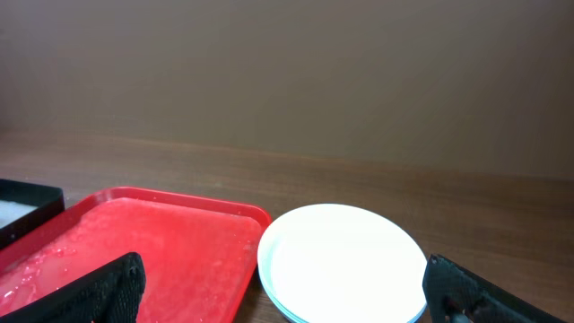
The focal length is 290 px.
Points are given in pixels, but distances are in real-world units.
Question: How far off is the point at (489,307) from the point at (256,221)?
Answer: About 36.3 centimetres

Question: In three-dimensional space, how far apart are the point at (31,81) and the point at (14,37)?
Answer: About 10.2 centimetres

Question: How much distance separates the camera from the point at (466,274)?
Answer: About 7.6 centimetres

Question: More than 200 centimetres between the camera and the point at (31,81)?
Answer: No

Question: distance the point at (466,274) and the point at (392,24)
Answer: About 51.8 centimetres

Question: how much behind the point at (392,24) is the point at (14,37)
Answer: About 18.2 centimetres

